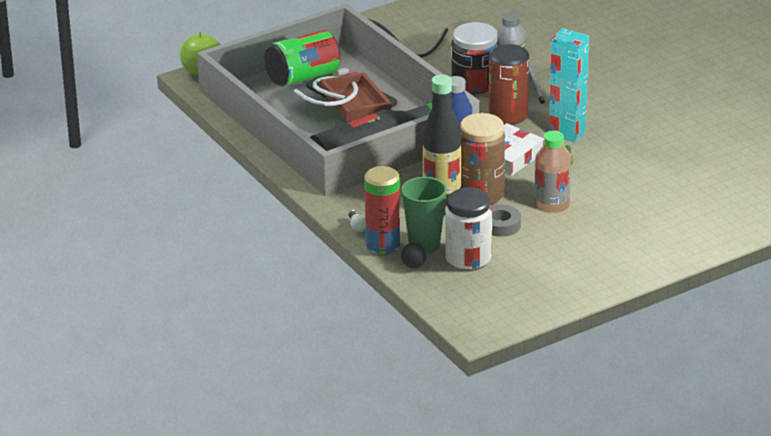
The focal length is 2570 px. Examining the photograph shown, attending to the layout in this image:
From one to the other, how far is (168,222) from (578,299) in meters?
2.001

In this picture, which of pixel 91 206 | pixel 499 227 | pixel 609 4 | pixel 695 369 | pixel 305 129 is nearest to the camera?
pixel 499 227

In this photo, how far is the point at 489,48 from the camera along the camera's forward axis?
431.8 cm

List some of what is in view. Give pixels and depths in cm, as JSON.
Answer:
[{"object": "can", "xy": [509, 84], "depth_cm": 422.6}]

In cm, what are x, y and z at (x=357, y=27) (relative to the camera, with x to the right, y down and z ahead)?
(-4.8, -32.9, 444.5)

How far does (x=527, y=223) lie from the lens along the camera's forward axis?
13.216ft

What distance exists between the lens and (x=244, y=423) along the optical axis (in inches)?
200.65

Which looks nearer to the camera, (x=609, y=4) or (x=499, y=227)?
(x=499, y=227)

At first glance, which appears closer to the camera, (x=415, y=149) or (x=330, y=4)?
(x=415, y=149)

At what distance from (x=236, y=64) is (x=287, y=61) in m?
0.158

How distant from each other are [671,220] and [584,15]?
2.182ft

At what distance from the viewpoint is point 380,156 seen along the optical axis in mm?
4129

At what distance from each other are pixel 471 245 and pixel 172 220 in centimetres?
191.0

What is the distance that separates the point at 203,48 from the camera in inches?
172.33

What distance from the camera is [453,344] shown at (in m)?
3.766

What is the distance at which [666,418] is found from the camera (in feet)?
16.713

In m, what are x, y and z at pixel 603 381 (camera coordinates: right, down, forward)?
(0.440, 0.332, 5.195)

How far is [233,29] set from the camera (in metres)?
6.419
